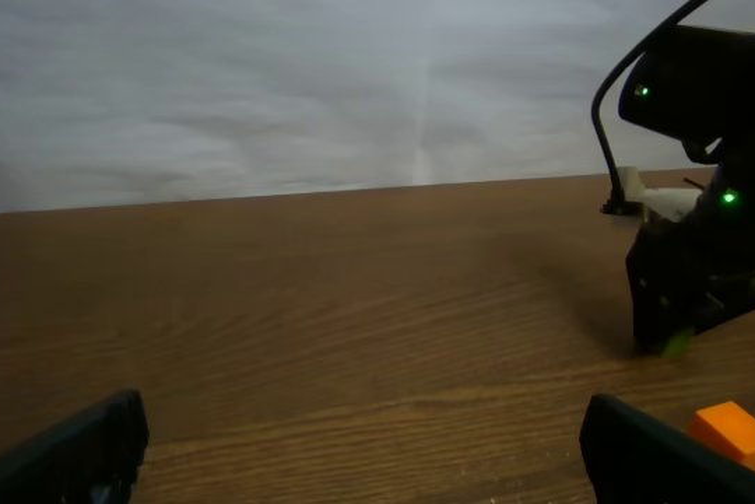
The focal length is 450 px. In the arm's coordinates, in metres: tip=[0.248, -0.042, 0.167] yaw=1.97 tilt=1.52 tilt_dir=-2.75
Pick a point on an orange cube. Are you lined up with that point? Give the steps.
Orange cube: pixel (726, 429)
Going straight down, the gripper lands: below the image
Offset right in the image ≈ 0.183 m
Offset up in the image ≈ 0.099 m
Image right, in the arm's axes = (cos(yaw), sin(yaw)) = (cos(1.97), sin(1.97)) = (-0.389, 0.921)
Image up, in the arm's axes = (-sin(yaw), cos(yaw)) = (-0.921, -0.389)
Move = offset right · image right + offset up · image up = 0.183 · (-0.389, 0.921) + 0.099 · (-0.921, -0.389) = (-0.162, 0.130) m
Goal = tip + move = (0.248, -0.042) + (-0.162, 0.130) = (0.086, 0.088) m
Distance to move = √((-0.162)² + 0.130²) = 0.208 m
Lined up (within 0.02 m)? 0.208 ≥ 0.02, so no
